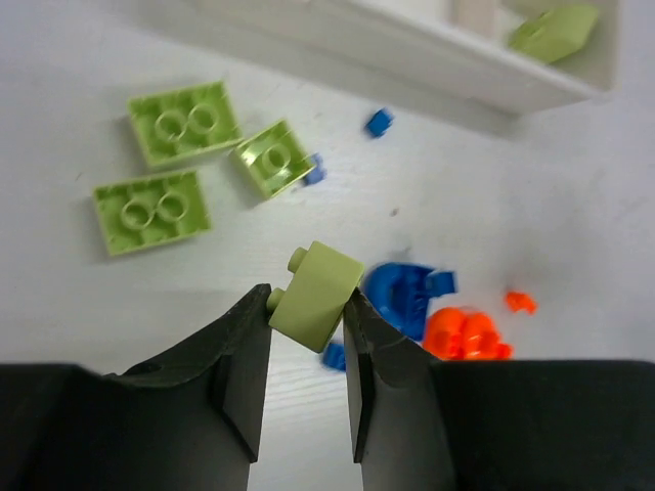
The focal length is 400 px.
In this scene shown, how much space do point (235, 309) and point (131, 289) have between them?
11.3 cm

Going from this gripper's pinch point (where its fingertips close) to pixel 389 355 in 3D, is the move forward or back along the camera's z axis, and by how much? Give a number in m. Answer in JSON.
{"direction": "back", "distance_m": 0.067}

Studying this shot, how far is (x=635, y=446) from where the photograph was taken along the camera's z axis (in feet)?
0.099

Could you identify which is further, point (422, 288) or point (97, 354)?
point (422, 288)

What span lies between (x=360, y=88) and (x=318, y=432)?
0.712ft

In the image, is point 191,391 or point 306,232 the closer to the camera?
point 191,391

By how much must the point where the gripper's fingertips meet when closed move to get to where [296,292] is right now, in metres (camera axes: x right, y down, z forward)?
(-0.006, -0.002, -0.009)

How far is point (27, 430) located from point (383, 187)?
9.58 inches

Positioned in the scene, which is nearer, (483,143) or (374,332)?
(374,332)

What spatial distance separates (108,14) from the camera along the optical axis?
7.76 inches

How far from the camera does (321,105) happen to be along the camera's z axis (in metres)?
0.244

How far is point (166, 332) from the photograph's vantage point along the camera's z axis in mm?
209

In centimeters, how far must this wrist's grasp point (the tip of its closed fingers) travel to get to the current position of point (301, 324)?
1.5

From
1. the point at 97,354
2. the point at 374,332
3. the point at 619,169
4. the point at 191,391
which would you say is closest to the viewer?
the point at 191,391

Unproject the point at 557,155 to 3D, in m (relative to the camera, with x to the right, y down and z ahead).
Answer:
(0.190, -0.079, 0.331)

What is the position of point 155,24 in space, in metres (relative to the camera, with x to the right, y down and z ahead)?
(-0.091, -0.118, 0.205)

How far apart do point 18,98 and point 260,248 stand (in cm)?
13.3

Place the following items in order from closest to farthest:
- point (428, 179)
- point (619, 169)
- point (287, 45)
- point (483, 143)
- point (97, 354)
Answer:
1. point (97, 354)
2. point (287, 45)
3. point (428, 179)
4. point (483, 143)
5. point (619, 169)

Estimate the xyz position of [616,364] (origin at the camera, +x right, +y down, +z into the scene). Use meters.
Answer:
(0.025, 0.010, 0.035)

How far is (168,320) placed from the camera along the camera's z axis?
210mm

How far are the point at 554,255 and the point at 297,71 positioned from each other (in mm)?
251

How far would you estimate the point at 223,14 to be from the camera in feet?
0.703

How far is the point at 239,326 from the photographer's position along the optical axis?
4.01 inches

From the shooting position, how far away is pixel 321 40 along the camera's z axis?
22.7 centimetres

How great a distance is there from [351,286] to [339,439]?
0.508ft

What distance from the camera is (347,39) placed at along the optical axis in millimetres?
222

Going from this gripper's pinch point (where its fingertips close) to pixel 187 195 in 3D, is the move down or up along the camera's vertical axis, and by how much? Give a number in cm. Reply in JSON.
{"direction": "up", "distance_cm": 4.3}
